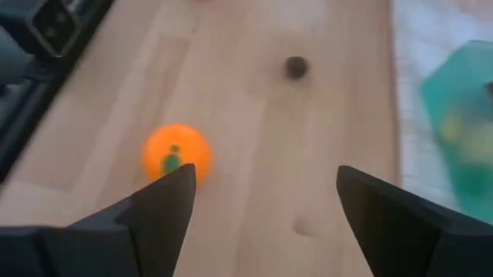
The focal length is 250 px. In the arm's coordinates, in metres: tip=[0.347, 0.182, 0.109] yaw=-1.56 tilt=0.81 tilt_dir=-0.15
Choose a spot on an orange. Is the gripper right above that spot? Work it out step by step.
Orange: at (175, 146)
Spot straight below the gripper: (236, 213)
Gap right in the image ≈ -0.052 m
Gap up in the image ≈ 0.040 m
Image right, in the arm's axes = (cos(yaw), sin(yaw)) = (cos(-1.56), sin(-1.56)) = (0.011, -1.000)
Image up, in the arm's axes = (-sin(yaw), cos(yaw)) = (1.000, 0.011)
Move = gap right · image right + gap up · image up = -0.052 · (0.011, -1.000) + 0.040 · (1.000, 0.011) = (0.039, 0.052) m
New position = tip + move = (0.347, 0.182) + (0.039, 0.052) = (0.386, 0.234) m
Length of the move = √(0.039² + 0.052²) = 0.065 m
Lined up (within 0.02 m)? 0.065 ≥ 0.02, so no
